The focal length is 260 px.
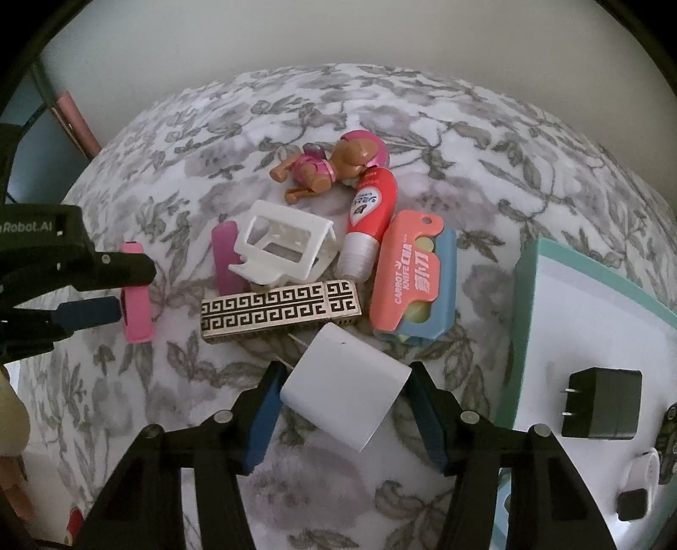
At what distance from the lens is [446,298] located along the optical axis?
11.7 cm

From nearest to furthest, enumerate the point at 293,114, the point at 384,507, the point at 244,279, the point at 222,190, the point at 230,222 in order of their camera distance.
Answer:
the point at 384,507, the point at 244,279, the point at 230,222, the point at 222,190, the point at 293,114

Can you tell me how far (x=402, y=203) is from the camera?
6.38 inches

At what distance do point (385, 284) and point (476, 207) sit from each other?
0.320 ft

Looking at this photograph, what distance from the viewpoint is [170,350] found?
13.9cm

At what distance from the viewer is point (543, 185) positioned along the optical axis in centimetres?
15.7

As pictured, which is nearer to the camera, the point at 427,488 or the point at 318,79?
the point at 427,488

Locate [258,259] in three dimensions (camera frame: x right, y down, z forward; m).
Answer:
(-0.045, -0.020, 0.131)

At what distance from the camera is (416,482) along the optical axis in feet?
0.330

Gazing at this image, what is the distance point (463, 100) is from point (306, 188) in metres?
0.238

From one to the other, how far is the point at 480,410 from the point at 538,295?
3.04 inches

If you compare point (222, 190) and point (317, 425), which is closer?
point (317, 425)

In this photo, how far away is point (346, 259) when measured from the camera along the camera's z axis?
0.443ft

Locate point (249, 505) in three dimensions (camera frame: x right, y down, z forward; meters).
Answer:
(-0.051, 0.112, 0.100)

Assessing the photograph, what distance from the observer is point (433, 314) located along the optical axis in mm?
114

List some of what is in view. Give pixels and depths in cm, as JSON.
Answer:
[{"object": "coral peeler", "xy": [411, 275], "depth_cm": 12.0}, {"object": "toy pup", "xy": [334, 165], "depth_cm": 15.2}, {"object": "red tube", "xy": [370, 216], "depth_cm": 13.7}, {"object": "teal-rimmed tray", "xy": [525, 296], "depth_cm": 10.8}, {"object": "black-and-white patterned box", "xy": [279, 311], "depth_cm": 11.9}, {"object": "white charger cube", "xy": [345, 394], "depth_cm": 9.8}]

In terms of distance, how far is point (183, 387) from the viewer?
12.9 centimetres

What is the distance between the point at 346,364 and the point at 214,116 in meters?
0.367
